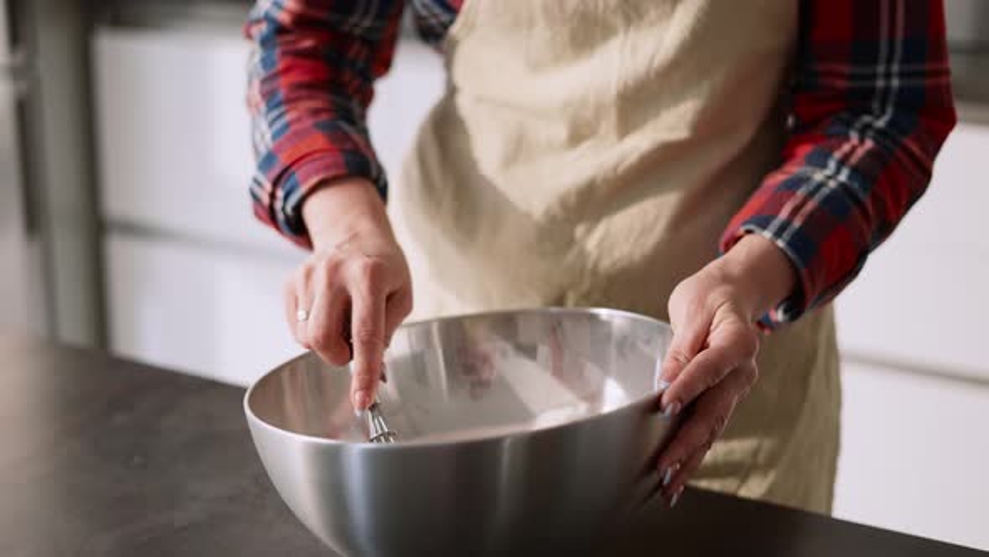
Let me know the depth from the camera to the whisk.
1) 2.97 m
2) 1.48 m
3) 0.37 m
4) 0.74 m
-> 2)
